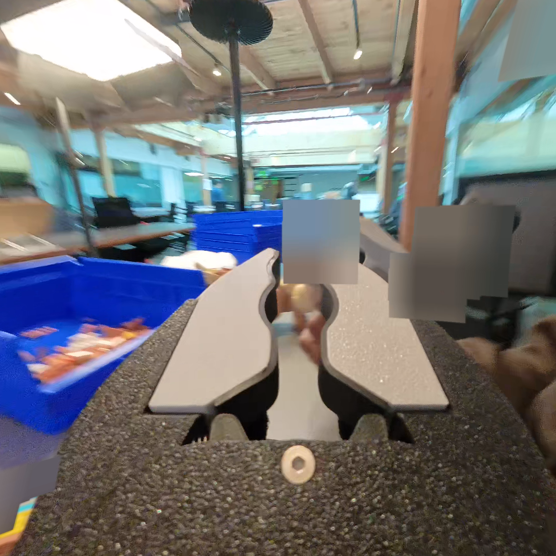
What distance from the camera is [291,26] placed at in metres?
3.943

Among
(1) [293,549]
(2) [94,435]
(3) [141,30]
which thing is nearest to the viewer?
(1) [293,549]

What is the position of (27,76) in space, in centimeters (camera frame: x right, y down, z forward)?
(-53.8, -43.7, 65.6)

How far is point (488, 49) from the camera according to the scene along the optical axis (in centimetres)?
375.9

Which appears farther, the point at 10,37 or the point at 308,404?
the point at 10,37

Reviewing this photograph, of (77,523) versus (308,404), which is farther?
(308,404)

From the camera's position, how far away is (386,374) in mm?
68

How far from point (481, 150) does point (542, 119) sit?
134.4cm

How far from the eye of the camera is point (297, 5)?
323.5 centimetres

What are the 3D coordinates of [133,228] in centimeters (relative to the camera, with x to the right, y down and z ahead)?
(-137.5, -47.6, 285.5)

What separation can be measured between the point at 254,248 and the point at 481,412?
932mm

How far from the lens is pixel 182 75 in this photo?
2.386 ft

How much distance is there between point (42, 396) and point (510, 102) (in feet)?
17.557

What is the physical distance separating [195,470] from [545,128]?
3.898m

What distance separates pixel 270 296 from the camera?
0.100 m

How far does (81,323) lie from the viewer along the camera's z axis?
494 mm

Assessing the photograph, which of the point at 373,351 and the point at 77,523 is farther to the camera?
the point at 373,351

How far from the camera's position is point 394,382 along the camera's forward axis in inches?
2.61

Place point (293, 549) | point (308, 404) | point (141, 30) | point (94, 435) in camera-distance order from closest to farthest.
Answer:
point (293, 549)
point (94, 435)
point (308, 404)
point (141, 30)

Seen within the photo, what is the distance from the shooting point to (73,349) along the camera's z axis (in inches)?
15.18

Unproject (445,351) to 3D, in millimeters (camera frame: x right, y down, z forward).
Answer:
(45, 20, 72)

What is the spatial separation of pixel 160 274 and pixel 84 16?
53.1cm

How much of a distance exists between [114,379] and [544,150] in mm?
3805
